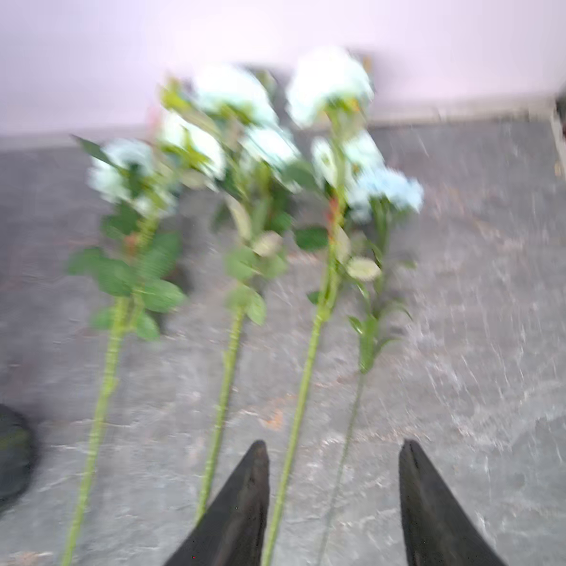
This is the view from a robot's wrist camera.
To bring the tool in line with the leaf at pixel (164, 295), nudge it left.
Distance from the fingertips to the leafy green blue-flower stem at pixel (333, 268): 220 millimeters.
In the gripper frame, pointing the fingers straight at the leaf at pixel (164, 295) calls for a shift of 170 millimeters to the left and 70 millimeters down.
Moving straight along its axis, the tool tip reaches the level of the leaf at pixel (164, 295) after 221 millimeters.
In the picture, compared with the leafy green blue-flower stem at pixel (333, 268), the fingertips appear lower.
